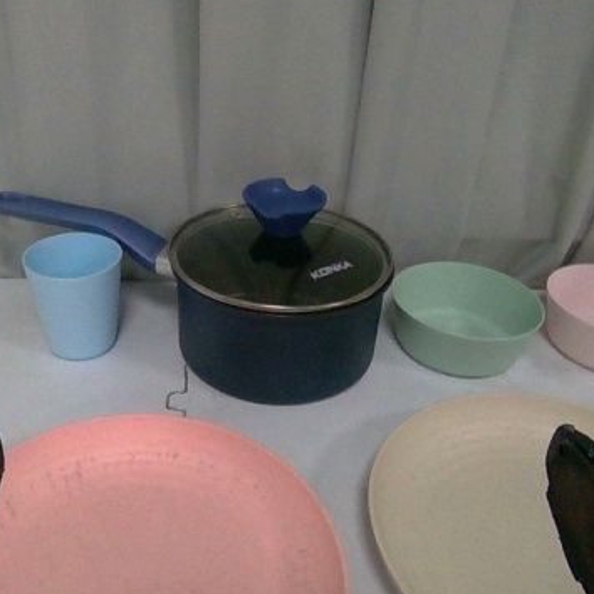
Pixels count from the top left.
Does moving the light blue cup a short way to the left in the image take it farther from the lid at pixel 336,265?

yes

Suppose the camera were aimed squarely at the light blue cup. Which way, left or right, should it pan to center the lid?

right

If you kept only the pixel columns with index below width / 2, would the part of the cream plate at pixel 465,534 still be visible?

no

